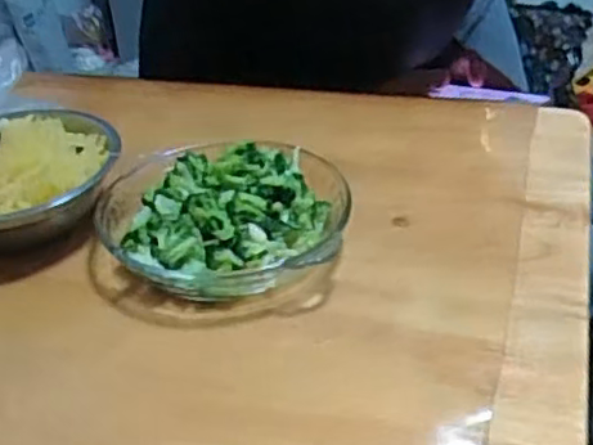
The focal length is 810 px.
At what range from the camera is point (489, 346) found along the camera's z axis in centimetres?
53.3

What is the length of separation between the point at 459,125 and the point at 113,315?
389 mm

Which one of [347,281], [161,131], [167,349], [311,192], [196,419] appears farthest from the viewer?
[161,131]

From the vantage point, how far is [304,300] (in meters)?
0.580

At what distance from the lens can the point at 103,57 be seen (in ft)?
8.038

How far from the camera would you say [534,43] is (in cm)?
209.5

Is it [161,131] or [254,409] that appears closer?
[254,409]

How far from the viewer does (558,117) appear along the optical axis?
2.612 ft

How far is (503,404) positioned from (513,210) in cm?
22.4

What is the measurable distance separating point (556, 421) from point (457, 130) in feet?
1.167

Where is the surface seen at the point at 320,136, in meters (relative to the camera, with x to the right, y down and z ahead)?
(0.023, -0.082, 0.784)

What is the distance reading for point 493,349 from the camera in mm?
531

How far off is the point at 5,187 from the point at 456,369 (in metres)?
0.368

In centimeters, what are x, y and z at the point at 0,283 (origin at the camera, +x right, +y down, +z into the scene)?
(-23.3, 4.8, 62.6)

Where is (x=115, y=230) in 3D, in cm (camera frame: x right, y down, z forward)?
(-14.3, 0.7, 63.3)

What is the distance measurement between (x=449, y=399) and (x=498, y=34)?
101.6 centimetres

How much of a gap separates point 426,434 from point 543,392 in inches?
3.13

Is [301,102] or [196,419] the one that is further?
[301,102]

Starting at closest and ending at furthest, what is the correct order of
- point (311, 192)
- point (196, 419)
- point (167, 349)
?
point (196, 419) → point (167, 349) → point (311, 192)

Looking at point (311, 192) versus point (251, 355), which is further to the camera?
point (311, 192)

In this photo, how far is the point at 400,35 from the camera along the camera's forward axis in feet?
3.469

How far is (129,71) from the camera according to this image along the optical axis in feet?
7.433

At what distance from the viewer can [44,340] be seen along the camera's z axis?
55.2cm
